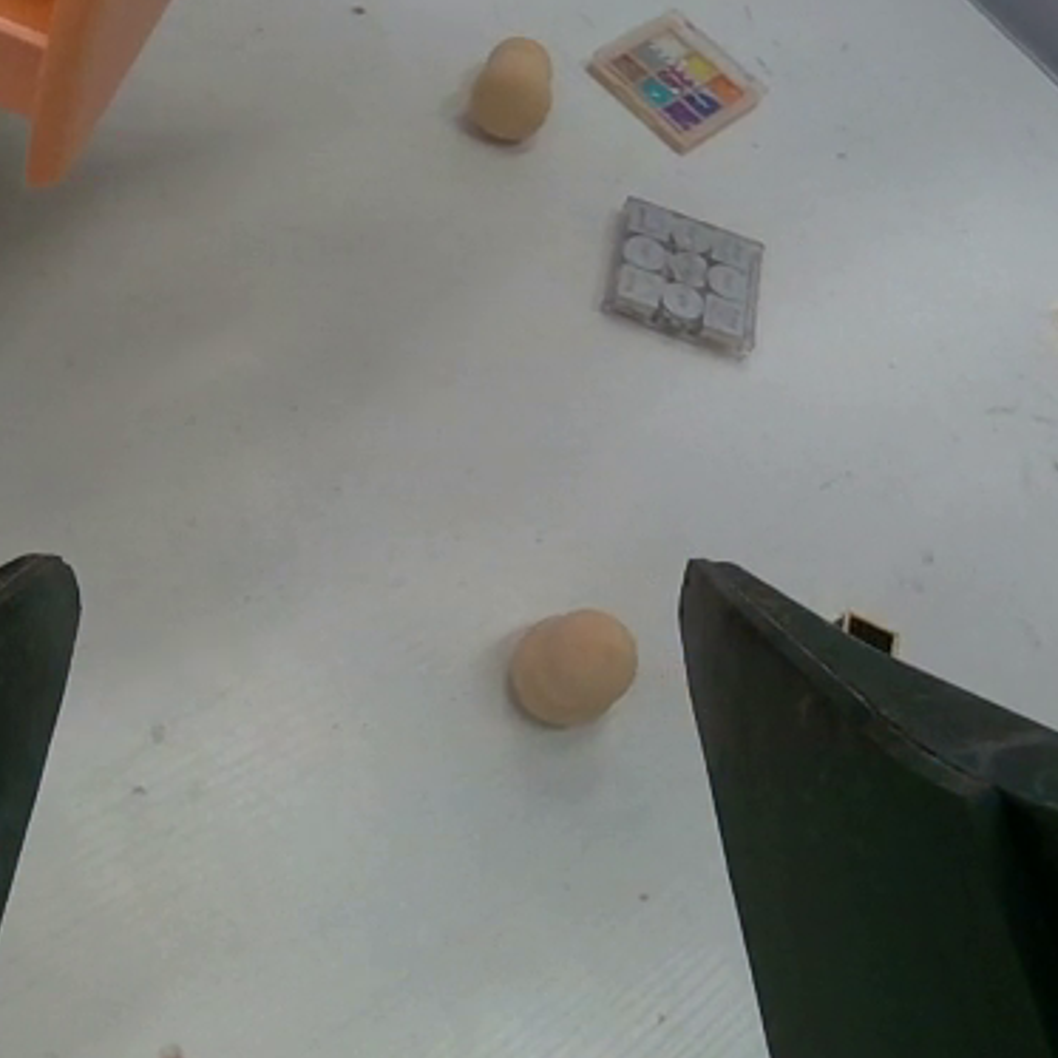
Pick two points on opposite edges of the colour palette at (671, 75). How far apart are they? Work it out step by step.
True size ~ 7.2 cm
Edge pixels: (630, 34), (722, 126)
Size in the image = sqrt((722 - 630)**2 + (126 - 34)**2) = 130 px
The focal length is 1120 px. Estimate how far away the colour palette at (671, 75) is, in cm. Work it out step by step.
Distance from the camera = focal length * true size / size in the image = 1120 * 7.2 / 130 = 62.0 cm
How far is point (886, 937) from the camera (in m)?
0.085
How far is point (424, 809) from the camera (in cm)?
38.1
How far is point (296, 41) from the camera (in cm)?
54.3
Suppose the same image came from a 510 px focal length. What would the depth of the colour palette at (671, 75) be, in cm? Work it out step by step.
Distance from the camera = focal length * true size / size in the image = 510 * 7.2 / 130 = 28.2 cm
